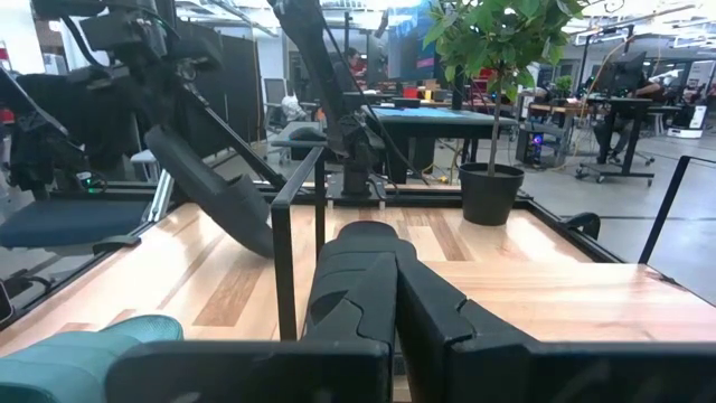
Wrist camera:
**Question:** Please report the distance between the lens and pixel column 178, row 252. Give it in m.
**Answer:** It's roughly 0.543 m from the lens.

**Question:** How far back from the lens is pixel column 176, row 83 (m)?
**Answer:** 0.498 m.

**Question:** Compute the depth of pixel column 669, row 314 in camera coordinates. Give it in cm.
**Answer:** I'd estimate 34.5 cm.

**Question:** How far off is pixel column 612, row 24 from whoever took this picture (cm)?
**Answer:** It's roughly 383.7 cm from the lens.

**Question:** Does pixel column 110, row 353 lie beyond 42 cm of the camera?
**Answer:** nope

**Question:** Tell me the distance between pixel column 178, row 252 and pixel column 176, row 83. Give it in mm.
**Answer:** Around 244 mm.

